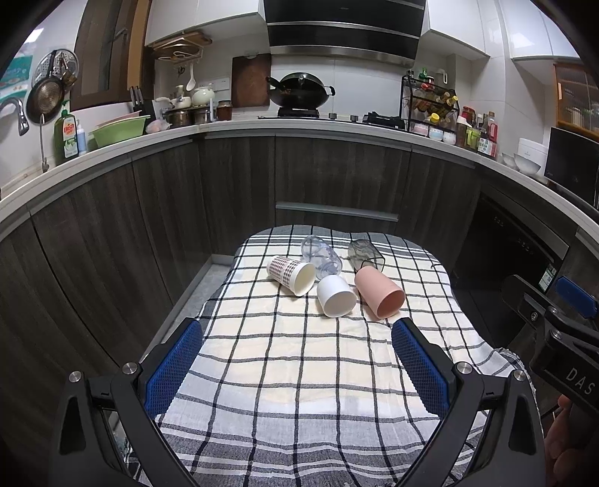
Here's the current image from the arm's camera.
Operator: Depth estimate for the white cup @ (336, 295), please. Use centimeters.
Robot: ~40.6 cm
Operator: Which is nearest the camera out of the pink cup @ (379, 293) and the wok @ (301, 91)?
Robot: the pink cup
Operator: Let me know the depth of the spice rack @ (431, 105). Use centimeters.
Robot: ~97.7 cm
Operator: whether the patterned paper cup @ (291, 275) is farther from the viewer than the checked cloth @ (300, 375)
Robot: yes
